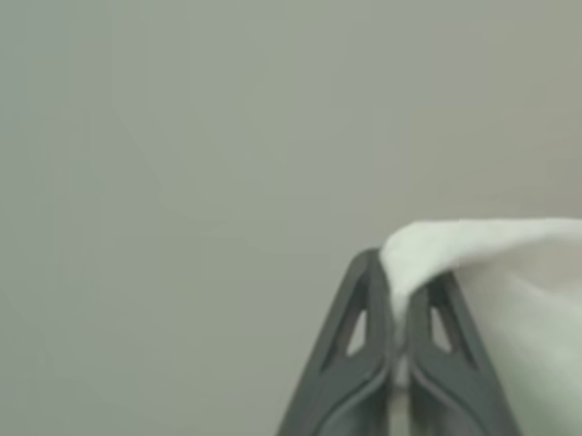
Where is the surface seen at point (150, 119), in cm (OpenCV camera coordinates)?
(-6.5, -4.7, 32.3)

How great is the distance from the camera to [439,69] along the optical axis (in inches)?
12.24

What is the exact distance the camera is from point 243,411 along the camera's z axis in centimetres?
36.4

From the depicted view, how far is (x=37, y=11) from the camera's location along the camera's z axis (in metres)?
0.315

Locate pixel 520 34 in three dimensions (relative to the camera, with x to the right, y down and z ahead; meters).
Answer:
(0.111, -0.089, 0.306)

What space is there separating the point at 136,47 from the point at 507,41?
17.5 centimetres

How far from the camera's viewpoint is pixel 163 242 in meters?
0.335

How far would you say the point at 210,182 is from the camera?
12.90 inches

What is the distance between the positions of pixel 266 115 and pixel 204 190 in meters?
0.048

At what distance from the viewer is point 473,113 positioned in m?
0.315

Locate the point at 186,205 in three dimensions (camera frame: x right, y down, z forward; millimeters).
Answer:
(-49, -6, 331)

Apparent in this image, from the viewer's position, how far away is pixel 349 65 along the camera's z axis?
312 mm

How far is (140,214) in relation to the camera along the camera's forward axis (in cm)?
33.2

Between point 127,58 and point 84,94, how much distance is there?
27mm

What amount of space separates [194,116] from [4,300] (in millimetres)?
133

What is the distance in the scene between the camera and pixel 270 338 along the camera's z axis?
0.350 metres
